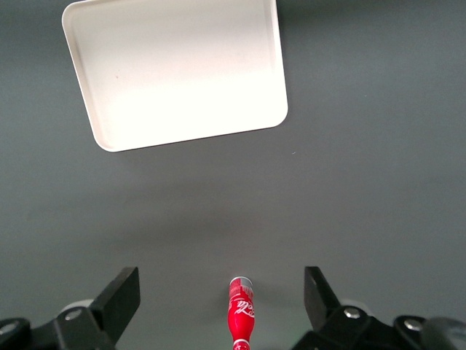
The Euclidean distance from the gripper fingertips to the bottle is 43.6 cm.
